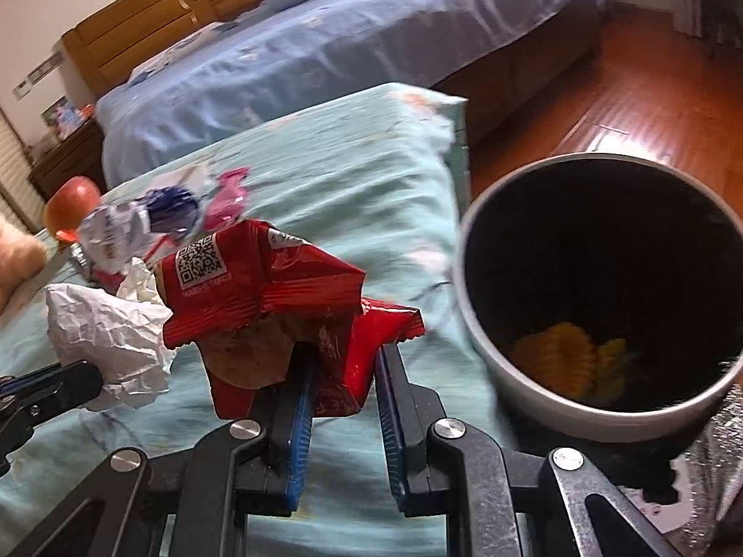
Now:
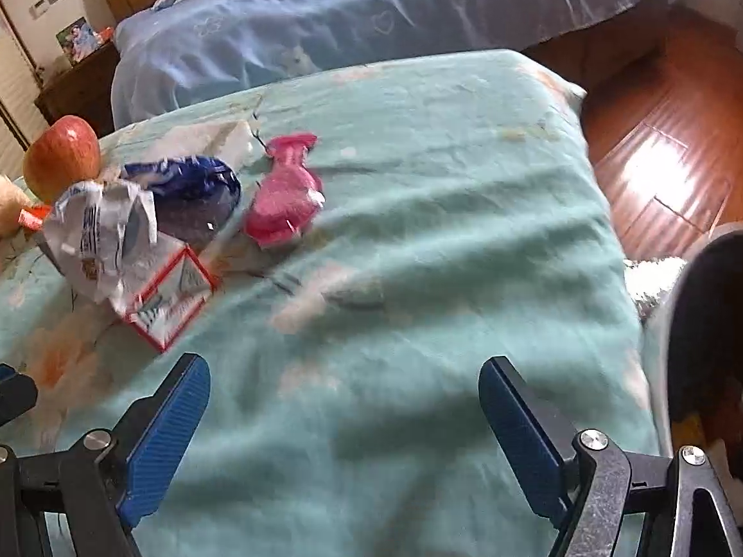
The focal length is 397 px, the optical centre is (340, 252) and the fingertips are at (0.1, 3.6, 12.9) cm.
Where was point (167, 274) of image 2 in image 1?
[155, 250]
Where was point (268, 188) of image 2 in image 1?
[216, 201]
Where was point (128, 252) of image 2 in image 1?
[132, 241]
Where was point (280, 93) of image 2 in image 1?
[230, 144]
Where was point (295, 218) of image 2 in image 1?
[229, 213]
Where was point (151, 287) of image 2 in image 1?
[146, 259]
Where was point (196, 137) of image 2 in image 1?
[170, 179]
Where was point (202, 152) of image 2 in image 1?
[174, 185]
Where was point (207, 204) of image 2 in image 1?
[178, 216]
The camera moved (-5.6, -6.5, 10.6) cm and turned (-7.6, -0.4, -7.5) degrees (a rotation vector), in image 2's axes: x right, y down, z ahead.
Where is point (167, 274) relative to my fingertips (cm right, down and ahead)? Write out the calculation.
Same point in image 1: (155, 250)
Lens distortion: small
With the camera's turn undone = (155, 250) rotated by (7.6, 0.4, 7.5) degrees = (161, 173)
Shift in y = 173 - 274 = -101 px
Pixels from centre = 173 - 252 = -79 px
Depth = (focal length · move down - pixels from centre · move ahead) / shift = (397 · (-6.5) - (-79) · 10.6) / (-101) = (-2580.5 - (-837.4)) / (-101) = -1743.1 / (-101) = 17.3 cm
Right of the camera ≈ -8.0 cm
Down from the camera ≈ 1.0 cm
From the fingertips = (right, down, depth) - fingertips = (-8.0, 1.0, 17.3) - (0.1, 3.6, 12.9) = (-8.1, -2.6, 4.4) cm
Between the fingers? no
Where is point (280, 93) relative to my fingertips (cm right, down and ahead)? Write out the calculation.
Same point in image 1: (230, 144)
Lens distortion: too large to triangulate
Depth by eye ≈ 32.1 cm
Right of the camera ≈ -5.2 cm
Down from the camera ≈ -13.7 cm
From the fingertips = (right, down, depth) - fingertips = (-5.2, -13.7, 32.1) - (0.1, 3.6, 12.9) = (-5.3, -17.3, 19.2) cm
Between the fingers? no
